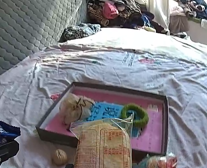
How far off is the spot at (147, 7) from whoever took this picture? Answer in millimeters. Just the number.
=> 2292
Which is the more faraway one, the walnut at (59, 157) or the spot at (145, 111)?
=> spot at (145, 111)
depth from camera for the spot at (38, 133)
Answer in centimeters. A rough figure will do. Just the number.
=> 37
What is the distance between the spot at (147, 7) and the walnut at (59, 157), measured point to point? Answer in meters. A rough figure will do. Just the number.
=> 2.50
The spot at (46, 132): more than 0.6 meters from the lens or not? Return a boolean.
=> false
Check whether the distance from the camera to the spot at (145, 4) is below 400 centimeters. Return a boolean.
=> true
